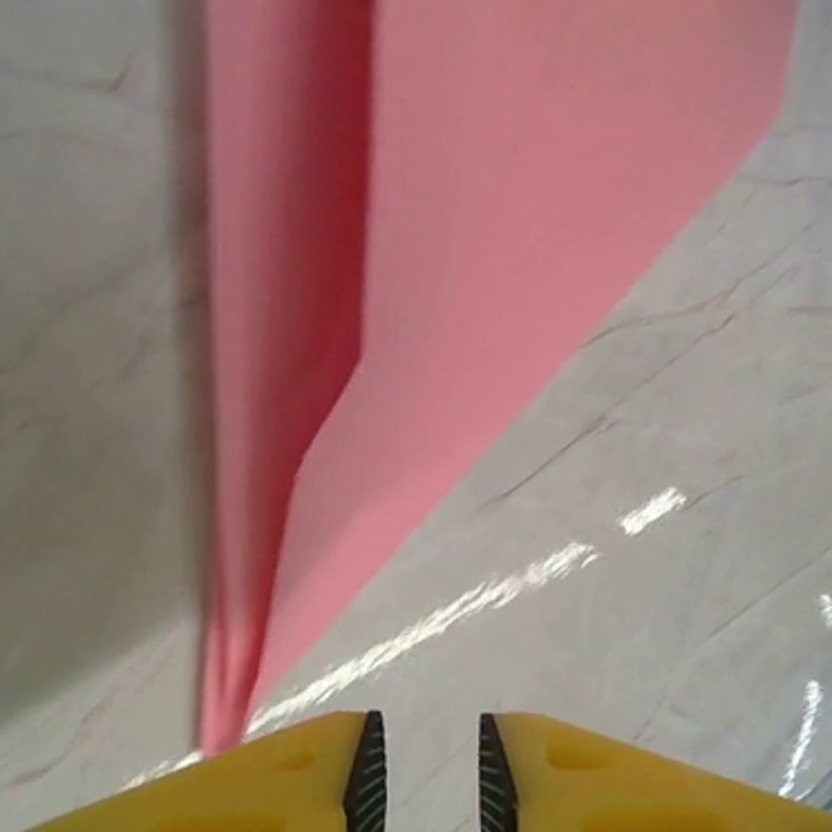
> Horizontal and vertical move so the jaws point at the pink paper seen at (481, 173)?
0.007 m to the right, 0.052 m up
